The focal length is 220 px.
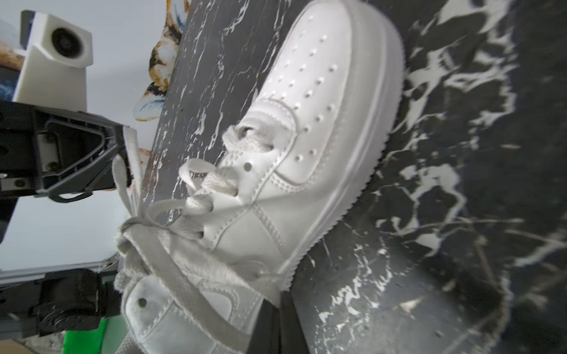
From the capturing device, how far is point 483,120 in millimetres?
102

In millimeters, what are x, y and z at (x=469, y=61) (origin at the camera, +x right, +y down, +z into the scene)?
(91, -52, 108)

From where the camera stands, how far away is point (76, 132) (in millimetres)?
182

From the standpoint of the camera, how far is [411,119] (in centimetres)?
12.3

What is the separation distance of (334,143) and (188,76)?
1.272 ft

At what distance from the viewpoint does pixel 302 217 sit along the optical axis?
11.8 cm

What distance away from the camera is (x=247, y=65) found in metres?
0.255

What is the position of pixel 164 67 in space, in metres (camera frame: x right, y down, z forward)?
(-0.297, -0.255, 0.531)

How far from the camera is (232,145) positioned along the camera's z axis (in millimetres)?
116

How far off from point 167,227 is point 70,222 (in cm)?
73.4

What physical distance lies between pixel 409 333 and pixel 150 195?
0.539 meters

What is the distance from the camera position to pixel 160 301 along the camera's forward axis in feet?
0.329

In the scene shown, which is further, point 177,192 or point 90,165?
point 177,192

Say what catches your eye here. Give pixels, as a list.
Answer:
- lace strand (194, 308)

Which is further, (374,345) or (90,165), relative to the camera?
(90,165)

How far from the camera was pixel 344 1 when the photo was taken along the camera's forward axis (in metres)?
0.114

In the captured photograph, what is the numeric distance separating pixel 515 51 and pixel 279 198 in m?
0.121

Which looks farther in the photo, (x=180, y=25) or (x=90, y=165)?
(x=180, y=25)
